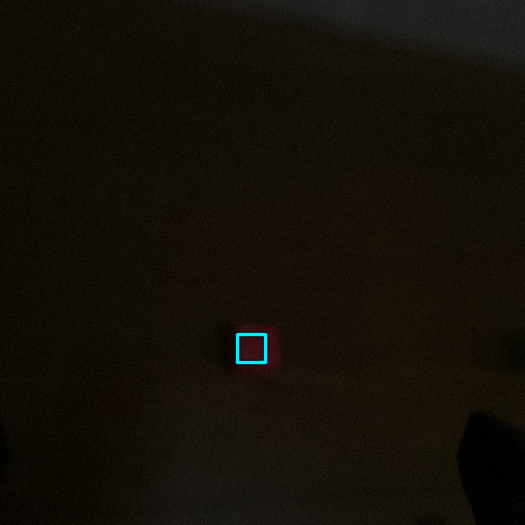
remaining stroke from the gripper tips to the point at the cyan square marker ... 0.167 m
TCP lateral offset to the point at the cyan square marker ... 0.005 m to the right
